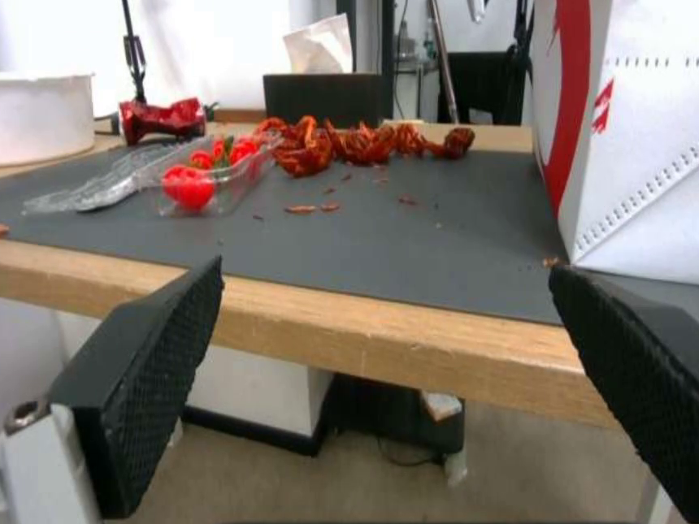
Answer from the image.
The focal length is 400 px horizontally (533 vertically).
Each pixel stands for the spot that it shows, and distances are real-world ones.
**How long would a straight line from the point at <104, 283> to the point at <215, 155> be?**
~0.217 metres

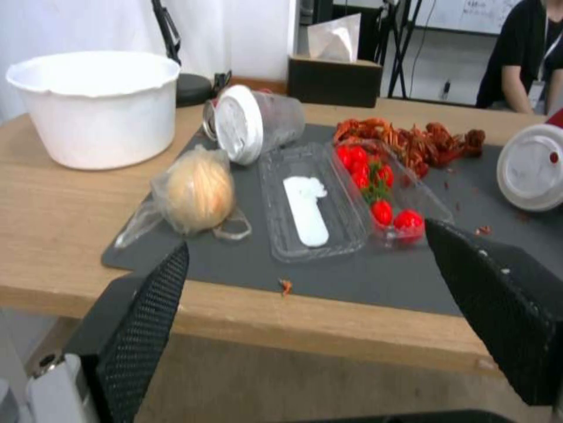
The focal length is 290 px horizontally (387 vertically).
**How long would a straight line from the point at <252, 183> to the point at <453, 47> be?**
~3.031 metres

